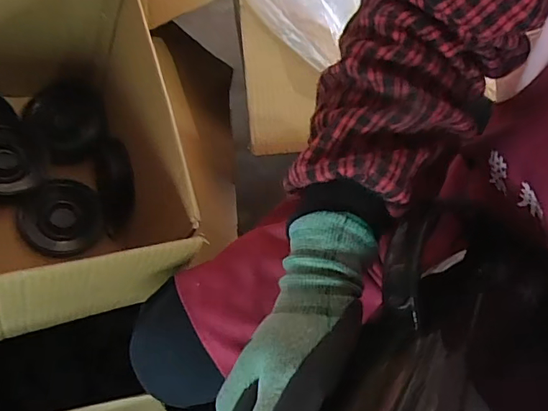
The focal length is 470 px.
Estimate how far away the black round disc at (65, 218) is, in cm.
72.9
